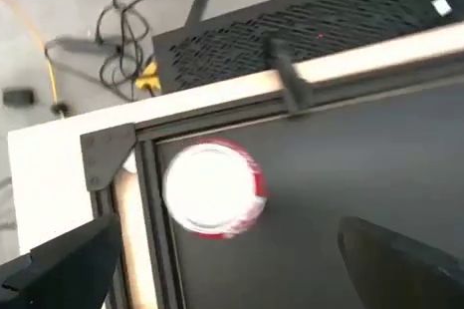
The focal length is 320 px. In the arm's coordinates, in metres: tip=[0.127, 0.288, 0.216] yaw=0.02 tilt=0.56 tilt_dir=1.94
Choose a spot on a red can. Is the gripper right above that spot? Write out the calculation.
Red can: at (215, 195)
Where the gripper would land: (259, 232)
Error right in the picture ~ -0.022 m
Error up in the picture ~ 0.022 m
Picture right, in the arm's axes = (cos(yaw), sin(yaw)) = (cos(0.02), sin(0.02)) = (1.000, 0.020)
Picture up, in the arm's axes = (-sin(yaw), cos(yaw)) = (-0.020, 1.000)
Move = error right * picture right + error up * picture up = -0.022 * (1.000, 0.020) + 0.022 * (-0.020, 1.000) = (-0.022, 0.022) m
Target = tip + move = (0.127, 0.288) + (-0.022, 0.022) = (0.105, 0.310) m
Length of the move = sqrt((-0.022)**2 + 0.022**2) = 0.031 m
Lined up (within 0.02 m)? 0.031 >= 0.02, so no
